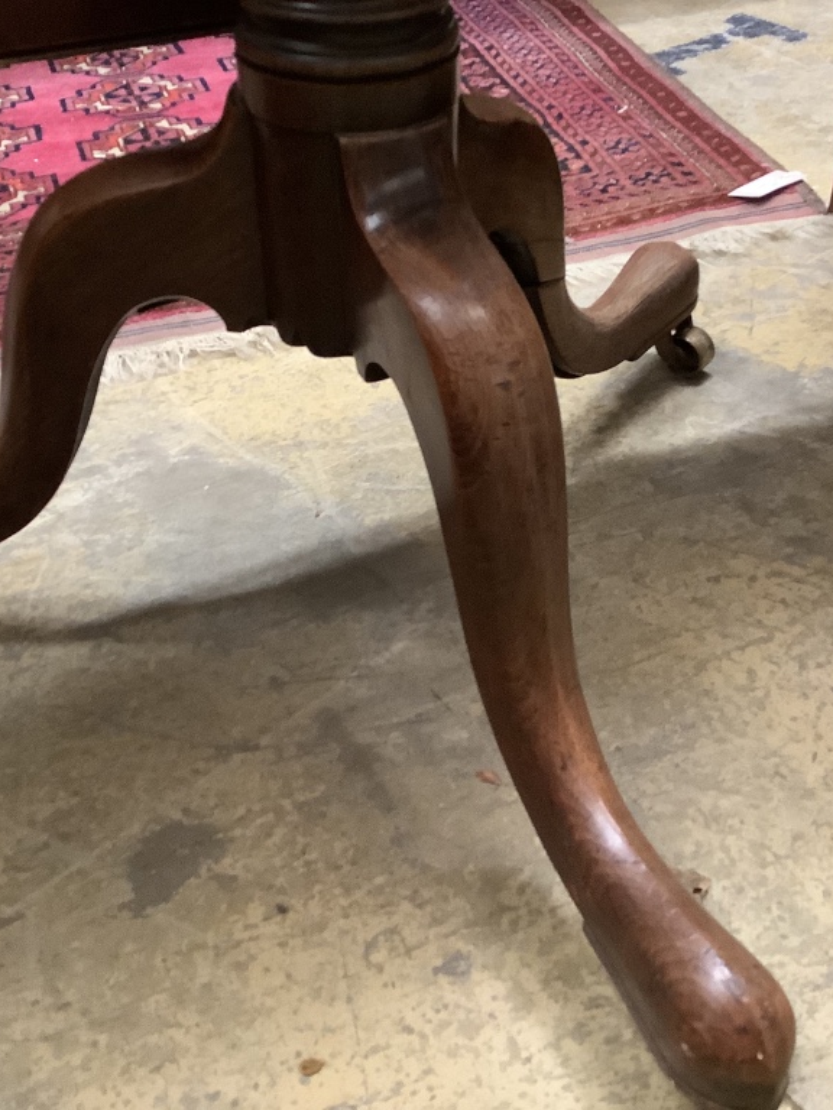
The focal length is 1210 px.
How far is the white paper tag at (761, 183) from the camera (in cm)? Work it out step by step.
Endpoints: (736, 198), (799, 171)
Physical span ≈ 7.2 cm
Span in pixels = √((799 − 736)² + (198 − 171)²) = 69 px
Distance = focal length × physical span ÷ span in pixels = 1210 × 7.2 ÷ 69 = 126.3 cm
